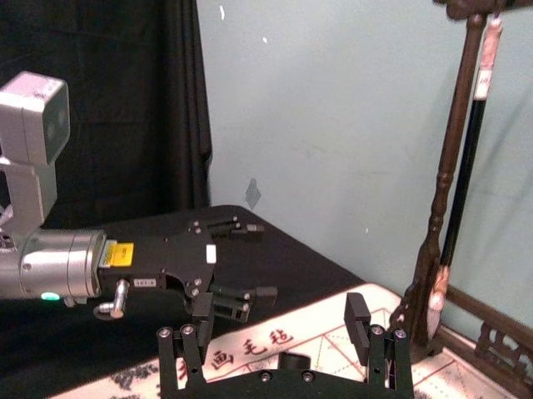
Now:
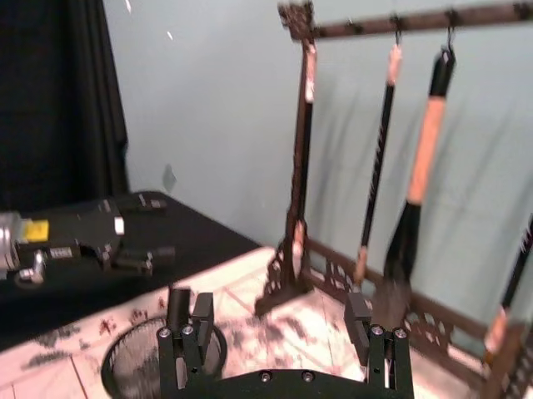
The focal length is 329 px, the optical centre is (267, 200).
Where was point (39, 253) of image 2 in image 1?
[122, 283]
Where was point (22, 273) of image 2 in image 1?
[102, 306]
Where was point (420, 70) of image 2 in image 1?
out of view
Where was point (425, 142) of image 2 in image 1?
out of view
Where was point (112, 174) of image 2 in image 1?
[195, 186]
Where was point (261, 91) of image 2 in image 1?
[375, 96]
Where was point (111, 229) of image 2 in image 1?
[202, 259]
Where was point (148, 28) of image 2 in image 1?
[241, 35]
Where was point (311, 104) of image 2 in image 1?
[483, 101]
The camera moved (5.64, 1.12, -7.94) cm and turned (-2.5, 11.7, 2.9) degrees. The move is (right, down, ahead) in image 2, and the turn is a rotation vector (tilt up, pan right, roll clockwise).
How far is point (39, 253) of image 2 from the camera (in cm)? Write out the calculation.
In image 1: (122, 283)
Lens distortion: small
Corrected for the turn = (122, 283) rotated by (2.5, -11.7, -2.9) degrees = (40, 287)
Shift in y = 287 − 253 = 34 px
Pixels from centre = 287 − 200 = 87 px
Depth = (focal length × move down − pixels from centre × move ahead) / shift = (329 × 1.12 − 87 × (-7.94)) / 34 = (368.48 − (-690.78)) / 34 = 1059.26 / 34 = 31.2 cm
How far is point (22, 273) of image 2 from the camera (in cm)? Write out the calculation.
In image 1: (102, 306)
Lens distortion: small
Corrected for the turn = (102, 306) rotated by (2.5, -11.7, -2.9) degrees = (17, 315)
Shift in y = 315 − 273 = 42 px
Pixels from centre = 315 − 200 = 115 px
Depth = (focal length × move down − pixels from centre × move ahead) / shift = (329 × 1.12 − 115 × (-7.94)) / 42 = (368.48 − (-913.1)) / 42 = 1281.58 / 42 = 30.5 cm
